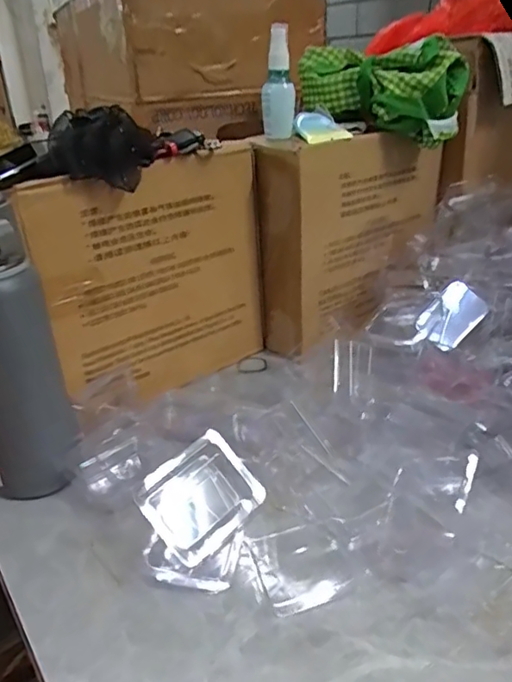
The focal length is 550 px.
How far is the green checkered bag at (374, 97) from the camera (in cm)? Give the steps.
Opposite edges: (301, 100), (468, 85)
Physical span ≈ 20.7 cm
Apparent span = sqrt((468 - 301)^2 + (100 - 85)^2) = 168 px
Depth = focal length * physical span / apparent span = 550 * 20.7 / 168 = 67.8 cm
